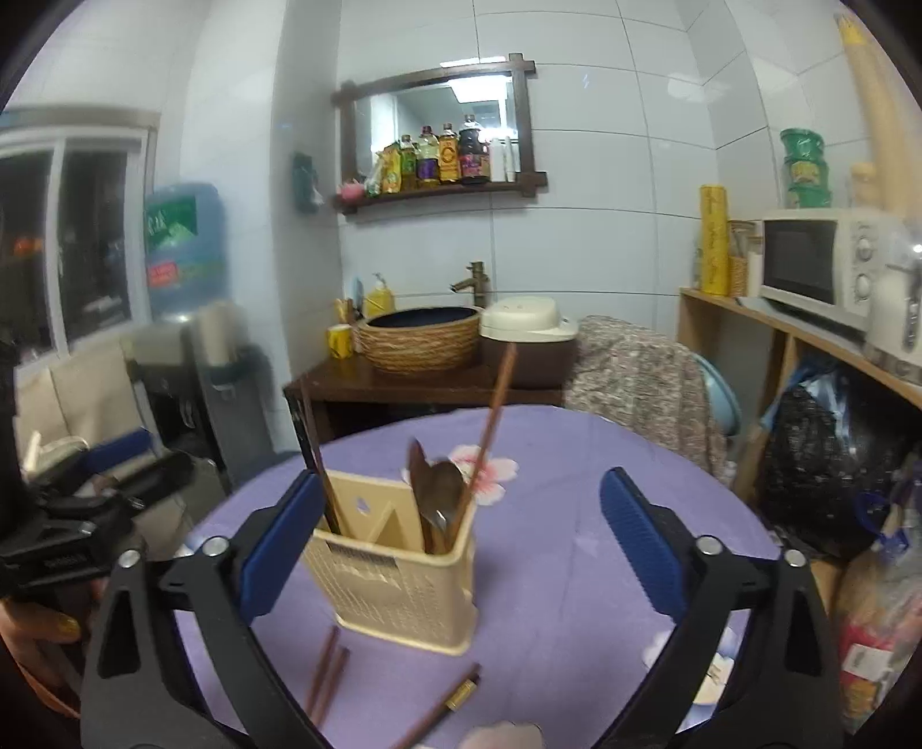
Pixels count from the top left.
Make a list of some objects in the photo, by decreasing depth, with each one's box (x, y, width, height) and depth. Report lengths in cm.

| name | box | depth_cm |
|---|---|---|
| yellow mug | [326, 324, 27, 36] | 118.4 |
| wood framed mirror | [332, 53, 216, 161] | 107.6 |
| woven basin | [358, 307, 121, 67] | 87.7 |
| blue water bottle | [145, 183, 83, 137] | 75.2 |
| beige plastic utensil basket | [303, 471, 174, 185] | 21.1 |

